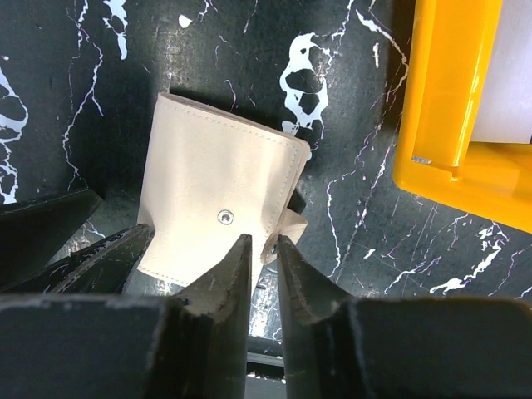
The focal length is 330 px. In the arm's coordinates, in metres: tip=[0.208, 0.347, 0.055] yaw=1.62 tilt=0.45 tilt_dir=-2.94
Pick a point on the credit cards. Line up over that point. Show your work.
Credit cards: at (509, 75)
Where the gripper would land: (269, 223)
Error right in the image ≈ 0.106 m
Error up in the image ≈ 0.071 m
Image right, in the arm's axes = (cos(yaw), sin(yaw)) = (cos(1.62), sin(1.62)) = (-0.049, 0.999)
Image up, in the arm's axes = (-sin(yaw), cos(yaw)) = (-0.999, -0.049)
Move = error right × image right + error up × image up = 0.106 × (-0.049, 0.999) + 0.071 × (-0.999, -0.049) = (-0.076, 0.102) m
New position = tip + move = (0.208, 0.347) + (-0.076, 0.102) = (0.132, 0.449) m
Distance to move = √((-0.076)² + 0.102²) = 0.127 m
Lined up to begin with (within 0.02 m)? 0.127 ≥ 0.02, so no
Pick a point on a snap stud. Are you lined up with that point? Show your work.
Snap stud: at (225, 217)
Where the gripper would land: (269, 223)
Error right in the image ≈ -0.023 m
Error up in the image ≈ 0.002 m
Image right, in the arm's axes = (cos(yaw), sin(yaw)) = (cos(1.62), sin(1.62)) = (-0.049, 0.999)
Image up, in the arm's axes = (-sin(yaw), cos(yaw)) = (-0.999, -0.049)
Move = error right × image right + error up × image up = -0.023 × (-0.049, 0.999) + 0.002 × (-0.999, -0.049) = (-0.001, -0.023) m
New position = tip + move = (0.208, 0.347) + (-0.001, -0.023) = (0.207, 0.324) m
Distance to move = √((-0.001)² + (-0.023)²) = 0.023 m
Lined up (within 0.02 m)? 0.023 ≥ 0.02, so no
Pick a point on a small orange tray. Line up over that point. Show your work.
Small orange tray: at (432, 100)
Where the gripper would land: (269, 223)
Error right in the image ≈ 0.066 m
Error up in the image ≈ 0.063 m
Image right, in the arm's axes = (cos(yaw), sin(yaw)) = (cos(1.62), sin(1.62)) = (-0.049, 0.999)
Image up, in the arm's axes = (-sin(yaw), cos(yaw)) = (-0.999, -0.049)
Move = error right × image right + error up × image up = 0.066 × (-0.049, 0.999) + 0.063 × (-0.999, -0.049) = (-0.066, 0.063) m
New position = tip + move = (0.208, 0.347) + (-0.066, 0.063) = (0.142, 0.410) m
Distance to move = √((-0.066)² + 0.063²) = 0.091 m
Lined up to begin with (within 0.02 m)? 0.091 ≥ 0.02, so no
